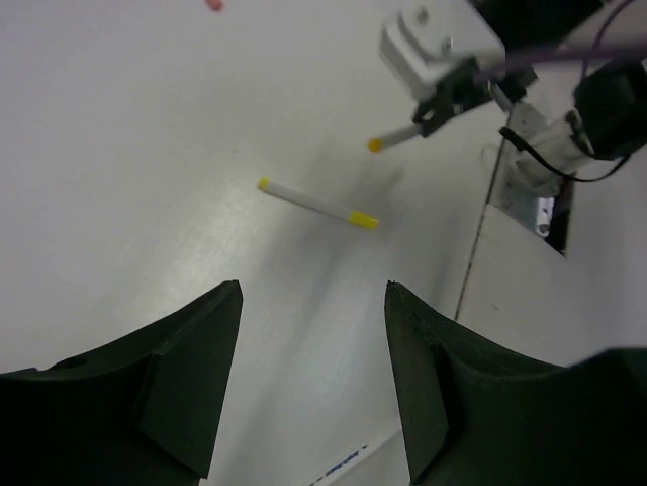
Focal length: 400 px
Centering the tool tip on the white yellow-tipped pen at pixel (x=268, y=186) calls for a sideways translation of 5cm to the left.
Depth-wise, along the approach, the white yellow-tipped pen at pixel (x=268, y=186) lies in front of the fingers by 20cm.
